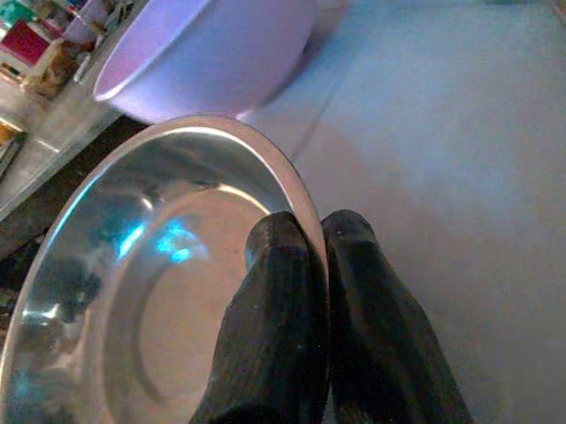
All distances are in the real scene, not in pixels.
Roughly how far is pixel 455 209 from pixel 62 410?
17.9cm

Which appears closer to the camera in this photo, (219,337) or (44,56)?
(219,337)

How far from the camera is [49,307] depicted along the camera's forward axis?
164mm

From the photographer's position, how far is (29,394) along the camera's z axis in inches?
5.87

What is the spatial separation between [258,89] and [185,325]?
0.141m

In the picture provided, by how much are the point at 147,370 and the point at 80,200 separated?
0.261 feet

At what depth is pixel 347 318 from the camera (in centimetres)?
6.1

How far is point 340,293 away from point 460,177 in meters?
0.094

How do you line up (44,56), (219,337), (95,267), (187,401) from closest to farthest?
1. (219,337)
2. (187,401)
3. (95,267)
4. (44,56)

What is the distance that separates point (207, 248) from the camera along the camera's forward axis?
0.483 feet

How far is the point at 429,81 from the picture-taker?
0.170 meters

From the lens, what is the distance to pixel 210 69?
184 millimetres

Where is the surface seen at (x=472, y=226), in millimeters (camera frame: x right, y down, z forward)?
(64, 6, 122)

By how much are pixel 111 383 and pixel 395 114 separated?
0.179 m

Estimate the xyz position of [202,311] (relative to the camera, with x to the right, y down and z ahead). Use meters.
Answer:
(-0.032, 0.040, 0.139)

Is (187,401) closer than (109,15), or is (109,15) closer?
(187,401)

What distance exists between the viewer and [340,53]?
228 millimetres

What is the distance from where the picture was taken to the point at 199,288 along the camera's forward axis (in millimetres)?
144

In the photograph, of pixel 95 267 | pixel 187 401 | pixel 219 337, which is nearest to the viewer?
pixel 219 337

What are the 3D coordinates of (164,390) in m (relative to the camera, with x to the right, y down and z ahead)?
(-0.047, 0.072, 0.139)

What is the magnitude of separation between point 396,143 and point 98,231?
0.478ft

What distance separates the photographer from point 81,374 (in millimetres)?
156

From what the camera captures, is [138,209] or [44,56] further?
[44,56]
